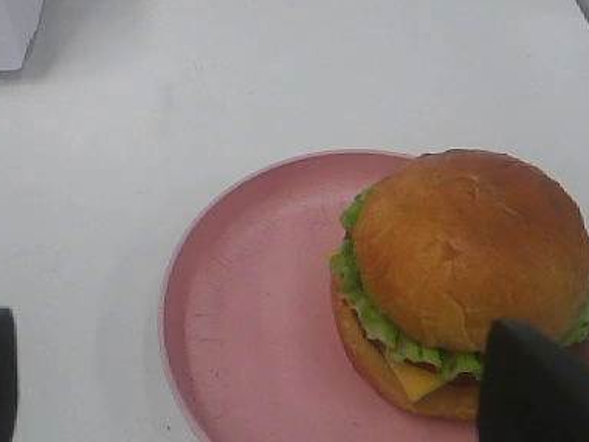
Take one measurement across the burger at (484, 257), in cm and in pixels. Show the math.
Real size ≈ 12.3 cm
Edge pixels: (347, 354), (569, 198)
Apparent size = √((569 − 347)² + (354 − 198)²) = 271 px
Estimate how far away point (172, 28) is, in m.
0.571
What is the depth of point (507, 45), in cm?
54.9
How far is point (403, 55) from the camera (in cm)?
54.6
